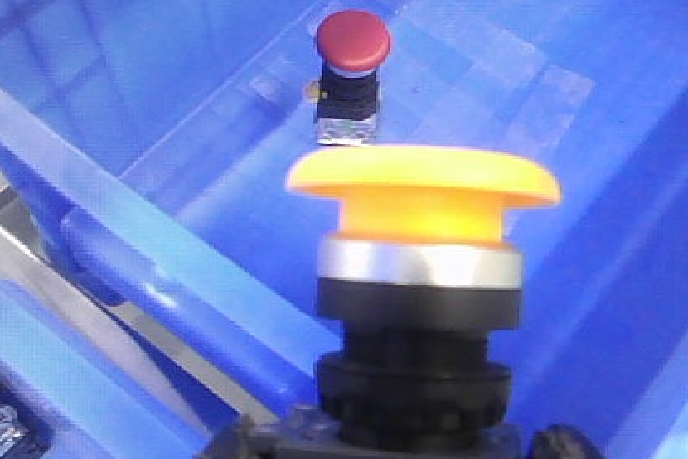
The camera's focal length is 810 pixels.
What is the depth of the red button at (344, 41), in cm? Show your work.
Physical size: about 3.6 cm
Edges: (317, 41), (390, 41)
Apparent size = 390 - 317 = 73 px
Depth = focal length * physical size / apparent size = 810 * 3.6 / 73 = 39.9 cm
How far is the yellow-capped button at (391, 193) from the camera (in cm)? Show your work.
Physical size: about 3.6 cm
Edges: (295, 191), (559, 197)
Apparent size = sqrt((559 - 295)^2 + (197 - 191)^2) = 264 px
Depth = focal length * physical size / apparent size = 810 * 3.6 / 264 = 11.0 cm
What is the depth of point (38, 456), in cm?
37.9
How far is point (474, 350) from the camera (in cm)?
10.8
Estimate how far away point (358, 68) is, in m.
0.40
